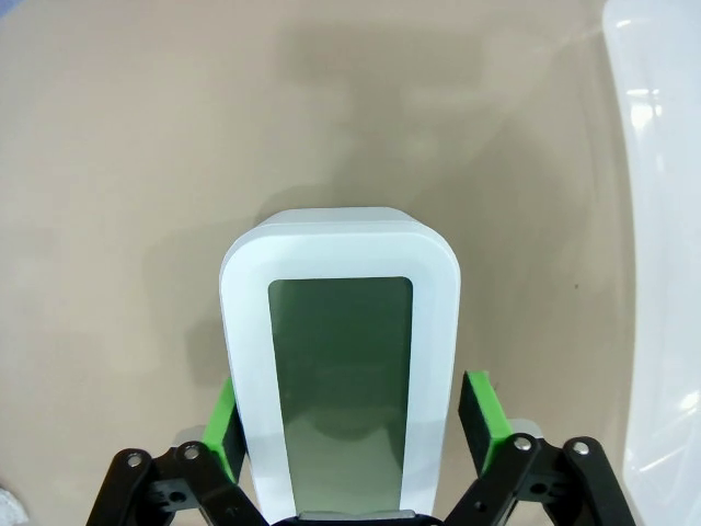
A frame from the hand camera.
**Question:** Pixel (284, 375) — depth? Roughly is fine.
**Answer:** 117 mm

**Question:** closer to camera: the unwrapped white clock at (341, 362) or pixel (574, 170)?
**Answer:** the unwrapped white clock at (341, 362)

**Question:** what depth is pixel (550, 298) at
Roughly is fine.
**Answer:** 164 mm

**Question:** How much further away from here is pixel (88, 480) than pixel (94, 32)? Roughly is fine.
**Answer:** 68 mm

**Question:** So is pixel (123, 420) further from the camera than 350 mm, would you say? Return a boolean.
**Answer:** false

